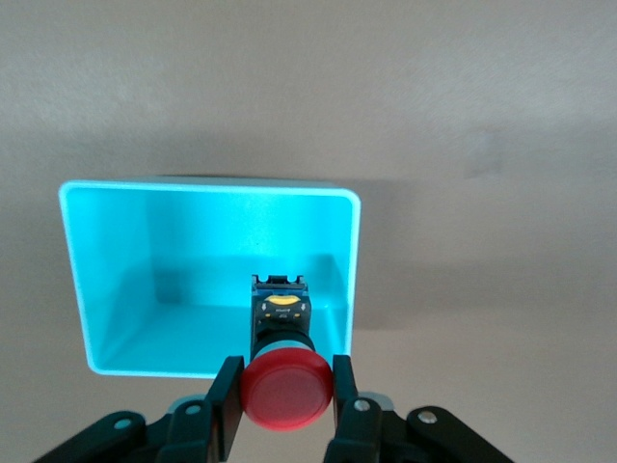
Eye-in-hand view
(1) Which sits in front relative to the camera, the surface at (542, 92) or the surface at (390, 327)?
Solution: surface at (542, 92)
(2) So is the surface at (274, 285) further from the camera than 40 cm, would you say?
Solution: no
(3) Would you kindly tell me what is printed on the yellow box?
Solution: The box is cyan rather than yellow, and no printing can be seen on it.
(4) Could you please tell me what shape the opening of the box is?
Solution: Rectangular with rounded corners
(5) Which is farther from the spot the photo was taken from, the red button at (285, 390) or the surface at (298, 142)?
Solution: surface at (298, 142)
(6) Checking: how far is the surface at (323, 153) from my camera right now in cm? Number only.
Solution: 23.7
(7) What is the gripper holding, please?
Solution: A round red button with a black body
